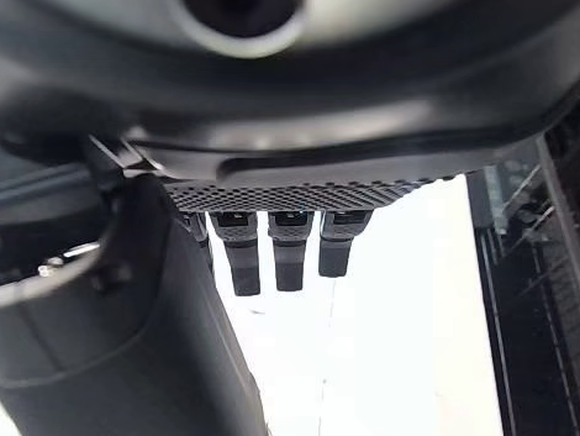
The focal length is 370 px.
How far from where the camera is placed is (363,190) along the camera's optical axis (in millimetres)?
87

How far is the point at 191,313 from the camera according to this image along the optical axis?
0.06 meters

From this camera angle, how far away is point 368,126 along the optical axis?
0.06 m

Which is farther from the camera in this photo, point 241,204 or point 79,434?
point 241,204

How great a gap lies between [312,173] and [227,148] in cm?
1.7

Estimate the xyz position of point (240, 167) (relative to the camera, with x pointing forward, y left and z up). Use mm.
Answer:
(64, 9, 8)

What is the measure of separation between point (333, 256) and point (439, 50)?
0.406ft

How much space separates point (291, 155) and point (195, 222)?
0.271 feet

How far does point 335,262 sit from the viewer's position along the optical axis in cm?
17.1

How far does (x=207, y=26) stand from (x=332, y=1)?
15mm

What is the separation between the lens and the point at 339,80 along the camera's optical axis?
5.1cm

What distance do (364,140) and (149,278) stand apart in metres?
0.04

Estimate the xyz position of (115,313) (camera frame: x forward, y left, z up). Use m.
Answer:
(0.050, 0.024, -0.013)

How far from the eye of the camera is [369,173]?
0.07 meters

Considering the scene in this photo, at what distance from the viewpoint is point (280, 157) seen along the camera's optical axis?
63 mm

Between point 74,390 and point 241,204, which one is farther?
point 241,204

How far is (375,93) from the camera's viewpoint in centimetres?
5.3

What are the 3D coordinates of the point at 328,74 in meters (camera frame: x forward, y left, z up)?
(0.051, -0.005, 0.018)

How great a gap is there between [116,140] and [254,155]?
2.1 cm

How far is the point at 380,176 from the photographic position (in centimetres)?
7.0
